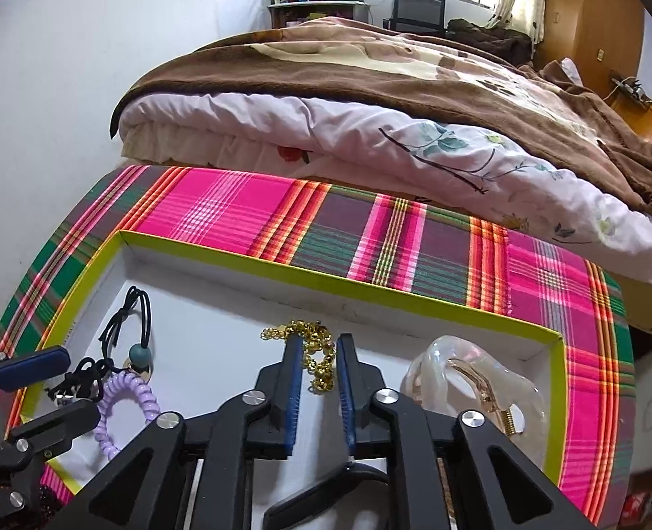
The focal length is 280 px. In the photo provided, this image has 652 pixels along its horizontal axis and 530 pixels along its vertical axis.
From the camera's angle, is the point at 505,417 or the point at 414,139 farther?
the point at 414,139

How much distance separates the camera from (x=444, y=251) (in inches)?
7.02

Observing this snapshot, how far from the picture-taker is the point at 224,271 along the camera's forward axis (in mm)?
145

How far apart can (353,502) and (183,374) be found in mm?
107

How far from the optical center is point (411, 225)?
0.19m

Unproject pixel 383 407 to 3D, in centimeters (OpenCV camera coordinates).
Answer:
(1.7, 4.1, 7.3)

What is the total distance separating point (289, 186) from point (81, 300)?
17.7cm

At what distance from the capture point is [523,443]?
0.244 ft

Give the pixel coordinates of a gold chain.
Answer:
(314,331)

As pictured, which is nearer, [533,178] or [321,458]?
[321,458]

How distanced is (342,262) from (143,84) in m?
0.70

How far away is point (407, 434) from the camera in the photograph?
61 millimetres

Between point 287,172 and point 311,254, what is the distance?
37.6 cm

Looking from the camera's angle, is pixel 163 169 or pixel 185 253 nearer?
pixel 185 253

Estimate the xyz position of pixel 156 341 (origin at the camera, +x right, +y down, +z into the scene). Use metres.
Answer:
(-0.099, 0.044, 0.139)

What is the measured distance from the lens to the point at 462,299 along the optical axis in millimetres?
157

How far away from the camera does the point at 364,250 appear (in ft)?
0.59

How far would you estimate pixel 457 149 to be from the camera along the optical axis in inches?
14.77
